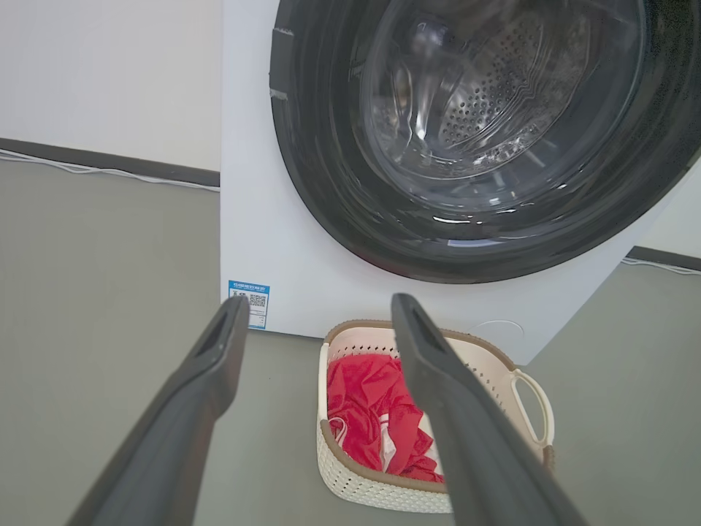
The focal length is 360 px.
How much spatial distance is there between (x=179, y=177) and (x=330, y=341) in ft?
2.394

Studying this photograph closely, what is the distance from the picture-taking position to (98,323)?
610 millimetres

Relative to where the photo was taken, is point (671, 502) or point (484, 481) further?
point (671, 502)

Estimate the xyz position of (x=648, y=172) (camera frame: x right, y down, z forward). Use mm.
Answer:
(355, -108, 436)

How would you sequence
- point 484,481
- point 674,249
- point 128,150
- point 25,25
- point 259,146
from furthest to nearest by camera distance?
1. point 674,249
2. point 128,150
3. point 25,25
4. point 259,146
5. point 484,481

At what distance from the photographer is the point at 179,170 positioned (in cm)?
95.0

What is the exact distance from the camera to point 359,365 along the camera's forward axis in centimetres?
55.0

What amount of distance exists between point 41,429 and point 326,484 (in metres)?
0.407

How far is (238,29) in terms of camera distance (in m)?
0.345

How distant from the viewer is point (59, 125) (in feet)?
2.781

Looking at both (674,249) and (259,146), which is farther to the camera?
(674,249)

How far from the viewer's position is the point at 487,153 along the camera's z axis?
474 millimetres

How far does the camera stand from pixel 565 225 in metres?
0.484

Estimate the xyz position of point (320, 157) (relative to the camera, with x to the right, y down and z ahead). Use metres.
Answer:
(-0.036, -0.125, 0.418)

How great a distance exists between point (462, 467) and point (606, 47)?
1.582ft

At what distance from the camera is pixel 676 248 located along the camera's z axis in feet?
3.710

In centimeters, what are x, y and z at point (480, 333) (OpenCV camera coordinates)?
(23.5, 12.7, 66.6)

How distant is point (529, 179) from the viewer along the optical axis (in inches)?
18.95

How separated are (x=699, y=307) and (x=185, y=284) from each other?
1.384 meters

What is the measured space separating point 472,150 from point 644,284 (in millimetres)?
950

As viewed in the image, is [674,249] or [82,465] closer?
[82,465]

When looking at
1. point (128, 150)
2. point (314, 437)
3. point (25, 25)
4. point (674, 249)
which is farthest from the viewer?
point (674, 249)

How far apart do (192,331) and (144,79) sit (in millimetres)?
609
